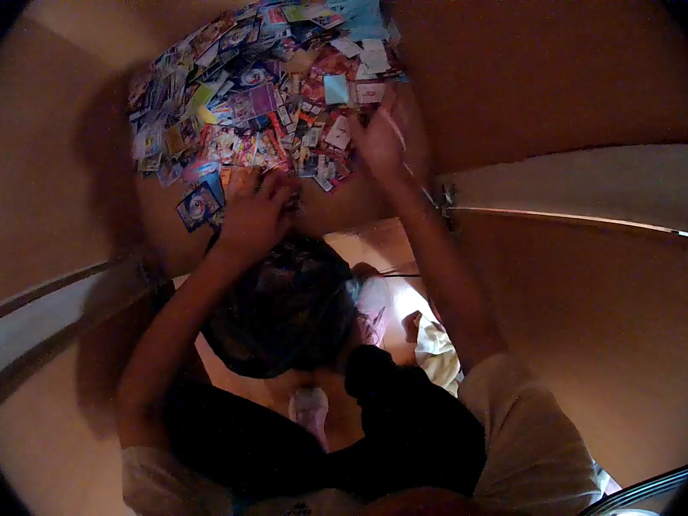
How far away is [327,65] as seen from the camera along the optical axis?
0.40 meters

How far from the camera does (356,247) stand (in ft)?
1.98

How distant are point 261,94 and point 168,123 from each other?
0.632 feet

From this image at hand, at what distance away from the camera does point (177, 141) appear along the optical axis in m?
0.39

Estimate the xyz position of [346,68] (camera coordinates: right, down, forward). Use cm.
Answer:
(0.5, -35.4, 40.5)

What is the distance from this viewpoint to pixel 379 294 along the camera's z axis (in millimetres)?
578

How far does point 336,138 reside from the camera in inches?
16.92

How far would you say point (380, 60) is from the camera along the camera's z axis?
401 mm

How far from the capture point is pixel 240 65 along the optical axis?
370 millimetres

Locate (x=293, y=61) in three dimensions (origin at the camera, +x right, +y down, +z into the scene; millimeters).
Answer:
(-95, -369, 393)

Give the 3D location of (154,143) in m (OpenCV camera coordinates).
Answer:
(-0.371, -0.224, 0.383)

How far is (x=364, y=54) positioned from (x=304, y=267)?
428 millimetres

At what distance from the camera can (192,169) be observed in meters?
0.41

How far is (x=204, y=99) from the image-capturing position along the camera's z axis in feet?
1.22
